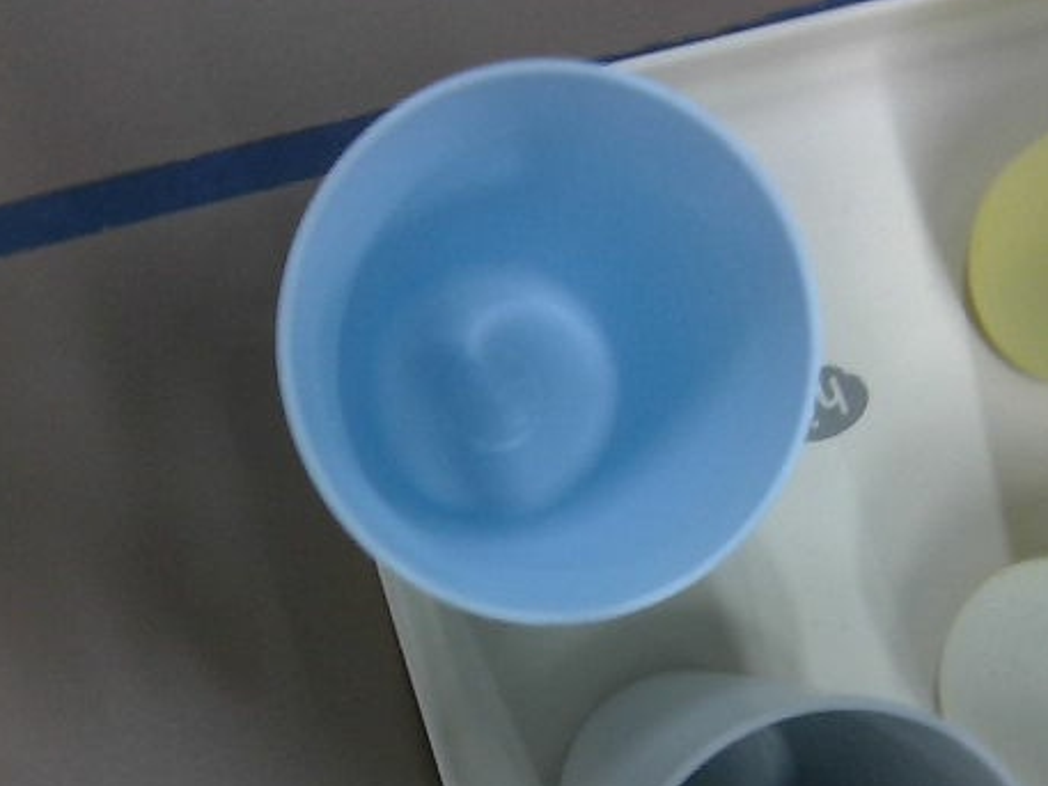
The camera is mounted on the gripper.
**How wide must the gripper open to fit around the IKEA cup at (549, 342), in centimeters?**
7.7 cm

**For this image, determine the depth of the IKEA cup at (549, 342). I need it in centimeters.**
22.7 cm

